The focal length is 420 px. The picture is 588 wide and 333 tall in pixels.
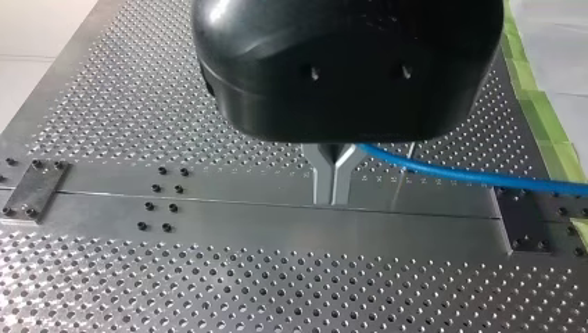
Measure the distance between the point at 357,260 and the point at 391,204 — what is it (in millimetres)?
97

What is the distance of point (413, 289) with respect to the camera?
47.3 centimetres

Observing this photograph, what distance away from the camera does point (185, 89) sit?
2.267 feet

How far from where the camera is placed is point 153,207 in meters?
0.54

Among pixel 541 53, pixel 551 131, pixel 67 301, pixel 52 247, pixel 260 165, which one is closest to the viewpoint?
pixel 67 301

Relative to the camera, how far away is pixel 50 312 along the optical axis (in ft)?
1.48

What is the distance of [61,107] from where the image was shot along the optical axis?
0.66 metres

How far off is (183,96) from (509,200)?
504 mm

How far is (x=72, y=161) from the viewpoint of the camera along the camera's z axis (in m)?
0.59

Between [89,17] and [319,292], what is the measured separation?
0.71m

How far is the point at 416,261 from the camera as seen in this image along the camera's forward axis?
495 mm

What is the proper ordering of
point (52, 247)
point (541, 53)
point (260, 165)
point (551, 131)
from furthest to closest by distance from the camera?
point (541, 53)
point (551, 131)
point (260, 165)
point (52, 247)

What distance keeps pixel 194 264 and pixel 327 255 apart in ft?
0.51

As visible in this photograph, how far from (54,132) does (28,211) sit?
149mm

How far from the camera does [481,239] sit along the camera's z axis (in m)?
0.52

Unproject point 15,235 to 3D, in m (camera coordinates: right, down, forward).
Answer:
(-0.341, 0.067, 0.510)

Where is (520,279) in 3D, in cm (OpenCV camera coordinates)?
(25.3, 11.4, 48.2)

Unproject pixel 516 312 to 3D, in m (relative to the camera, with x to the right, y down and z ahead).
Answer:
(0.235, 0.144, 0.457)

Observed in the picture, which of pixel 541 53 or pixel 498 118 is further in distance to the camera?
pixel 541 53

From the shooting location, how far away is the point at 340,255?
49.8 centimetres

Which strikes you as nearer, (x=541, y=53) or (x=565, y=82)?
(x=565, y=82)

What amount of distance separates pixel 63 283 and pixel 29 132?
0.898 ft

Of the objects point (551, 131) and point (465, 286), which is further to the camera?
point (551, 131)
